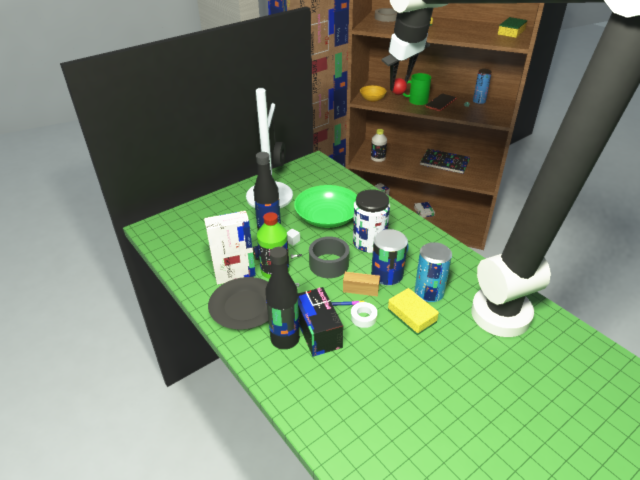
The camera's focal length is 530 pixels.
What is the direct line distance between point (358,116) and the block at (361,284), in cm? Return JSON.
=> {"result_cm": 139.0}
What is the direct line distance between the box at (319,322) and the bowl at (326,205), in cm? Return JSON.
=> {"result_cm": 48.1}
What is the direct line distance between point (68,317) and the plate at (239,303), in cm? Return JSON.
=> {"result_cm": 129.2}
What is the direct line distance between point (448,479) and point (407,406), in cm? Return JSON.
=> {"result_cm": 14.2}
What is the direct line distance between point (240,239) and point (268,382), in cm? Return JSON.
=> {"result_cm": 31.6}
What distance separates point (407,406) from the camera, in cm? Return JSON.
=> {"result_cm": 95.0}
